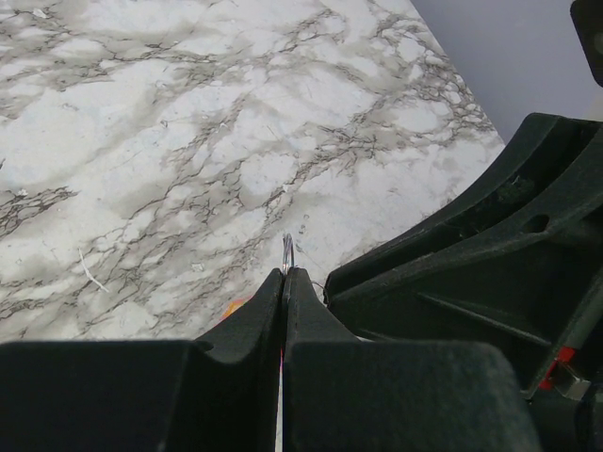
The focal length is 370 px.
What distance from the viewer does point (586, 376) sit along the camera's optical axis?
0.133 m

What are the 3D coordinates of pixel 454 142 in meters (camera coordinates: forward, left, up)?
(0.515, -0.210, 0.124)

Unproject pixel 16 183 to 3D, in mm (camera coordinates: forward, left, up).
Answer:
(290, 229, 38)

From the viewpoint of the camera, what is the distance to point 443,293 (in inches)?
5.41

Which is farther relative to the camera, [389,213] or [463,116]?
[463,116]

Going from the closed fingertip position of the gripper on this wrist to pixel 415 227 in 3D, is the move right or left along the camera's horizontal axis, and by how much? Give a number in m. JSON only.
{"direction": "right", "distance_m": 0.055}

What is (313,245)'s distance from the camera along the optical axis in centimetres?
37.5

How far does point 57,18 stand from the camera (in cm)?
34.8

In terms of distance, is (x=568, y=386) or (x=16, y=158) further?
(x=16, y=158)

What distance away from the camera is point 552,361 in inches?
5.20

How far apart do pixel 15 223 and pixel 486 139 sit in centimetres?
57.6

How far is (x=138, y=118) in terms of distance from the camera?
13.67 inches

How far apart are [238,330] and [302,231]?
294 mm

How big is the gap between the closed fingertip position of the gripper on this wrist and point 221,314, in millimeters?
189

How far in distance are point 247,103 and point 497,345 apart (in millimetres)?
346

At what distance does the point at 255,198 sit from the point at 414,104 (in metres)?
0.283

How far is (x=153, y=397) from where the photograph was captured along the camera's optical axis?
3.0 centimetres

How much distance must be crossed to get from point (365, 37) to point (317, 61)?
10.4 cm

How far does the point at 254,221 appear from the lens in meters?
0.359

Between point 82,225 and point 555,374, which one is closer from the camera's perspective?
point 555,374

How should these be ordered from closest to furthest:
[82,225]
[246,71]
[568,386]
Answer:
[568,386] < [82,225] < [246,71]

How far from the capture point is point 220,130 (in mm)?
377

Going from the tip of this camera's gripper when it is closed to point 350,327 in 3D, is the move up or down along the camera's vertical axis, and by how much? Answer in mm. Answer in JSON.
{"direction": "down", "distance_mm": 19}

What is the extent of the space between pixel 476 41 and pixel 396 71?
6.72 inches

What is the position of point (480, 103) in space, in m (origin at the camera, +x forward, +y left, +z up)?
(0.601, -0.287, 0.210)

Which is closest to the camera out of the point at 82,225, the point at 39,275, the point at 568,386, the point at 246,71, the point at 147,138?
the point at 568,386

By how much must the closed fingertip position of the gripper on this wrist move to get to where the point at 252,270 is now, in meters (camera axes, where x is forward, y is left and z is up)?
(0.193, 0.041, -0.018)
